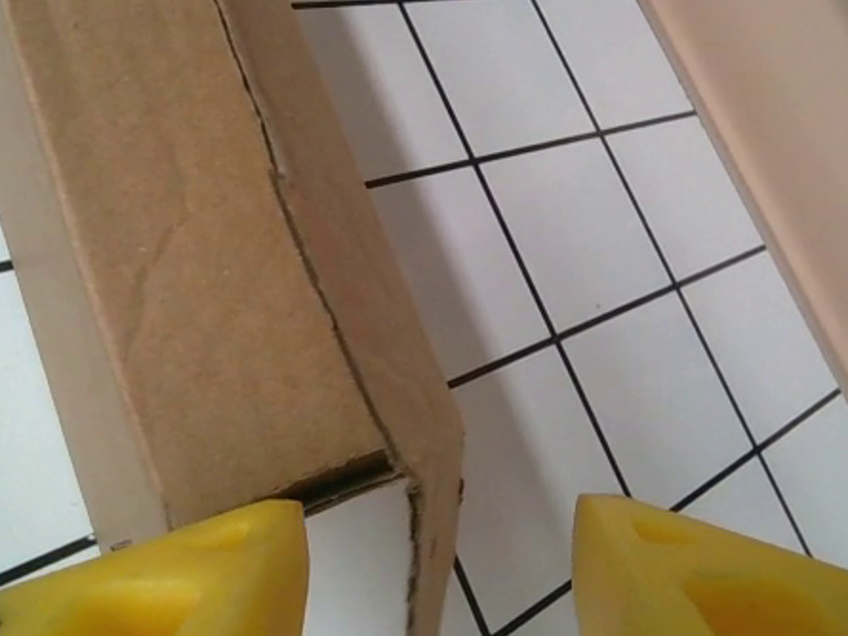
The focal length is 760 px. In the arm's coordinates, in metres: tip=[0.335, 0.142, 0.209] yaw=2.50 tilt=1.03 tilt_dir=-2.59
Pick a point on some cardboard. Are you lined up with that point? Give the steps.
Cardboard: pixel (303, 408)
Spot straight below the gripper: (133, 598)
Offset right in the picture ≈ -0.001 m
Offset up in the picture ≈ 0.027 m
Picture right, in the arm's axes = (cos(yaw), sin(yaw)) = (cos(2.50), sin(2.50)) = (-0.801, 0.598)
Picture up, in the arm's axes = (-sin(yaw), cos(yaw)) = (-0.598, -0.801)
Move = offset right * picture right + offset up * picture up = -0.001 * (-0.801, 0.598) + 0.027 * (-0.598, -0.801) = (-0.015, -0.022) m
Target = tip + move = (0.335, 0.142) + (-0.015, -0.022) = (0.320, 0.120) m
Distance to move = sqrt((-0.015)^2 + (-0.022)^2) = 0.027 m
Lined up (within 0.02 m)? 0.027 >= 0.02, so no
